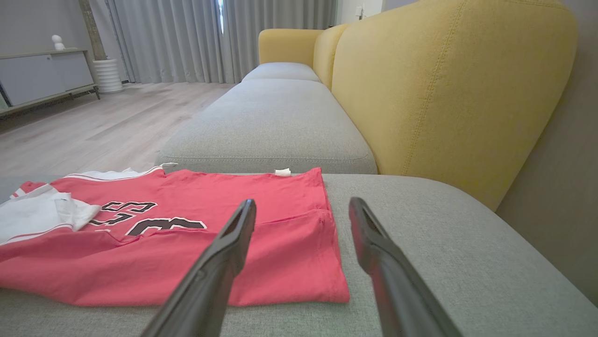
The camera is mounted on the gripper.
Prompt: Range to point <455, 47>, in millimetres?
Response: 396 mm.

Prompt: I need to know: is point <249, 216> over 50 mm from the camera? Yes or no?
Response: Yes.

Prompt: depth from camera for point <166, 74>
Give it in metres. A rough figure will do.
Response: 3.25 m.

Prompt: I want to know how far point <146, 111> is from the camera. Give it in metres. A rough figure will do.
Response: 2.04 m.

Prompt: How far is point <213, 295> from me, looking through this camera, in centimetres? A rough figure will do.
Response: 7 cm.

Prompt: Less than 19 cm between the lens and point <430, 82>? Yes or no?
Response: No.

